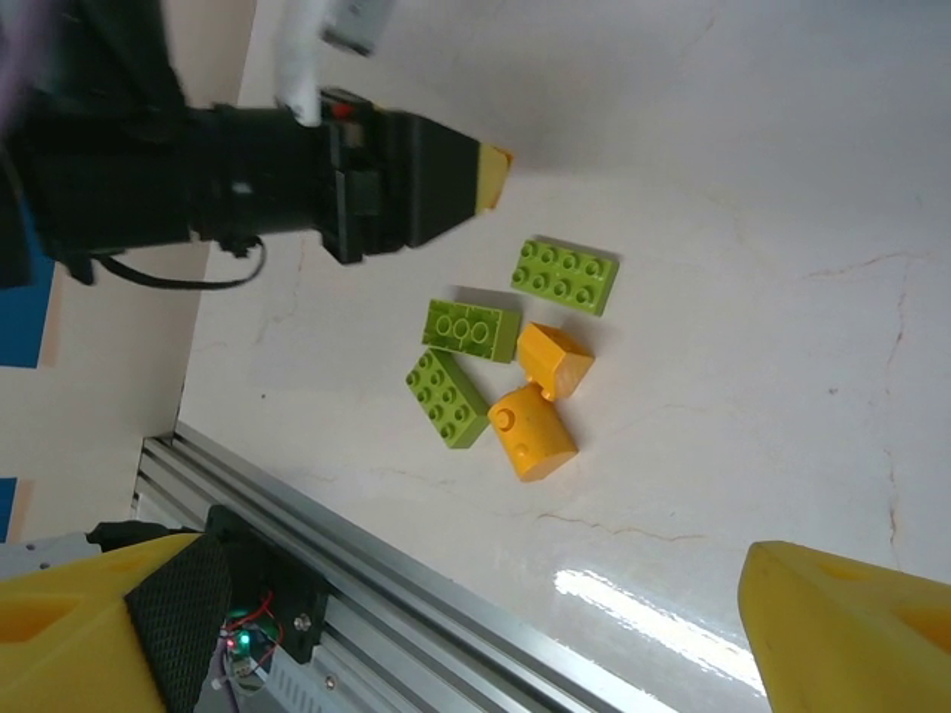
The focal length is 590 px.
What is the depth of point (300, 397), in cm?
51.8
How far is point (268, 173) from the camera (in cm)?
24.2
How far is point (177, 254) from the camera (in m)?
0.727
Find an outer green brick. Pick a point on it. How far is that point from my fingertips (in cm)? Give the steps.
Where the fingertips would meet: at (481, 565), depth: about 9.4 cm
Outer green brick: at (461, 327), depth: about 37.7 cm
Ahead = object depth - fingertip depth = 37.7 - 9.4 = 28.3 cm
Right of the fingertips: about -0.9 cm
Down from the fingertips: about -5.2 cm
Distance = sqrt(ahead^2 + right^2 + down^2) = sqrt(28.3^2 + (-0.9)^2 + (-5.2)^2) = 28.8 cm
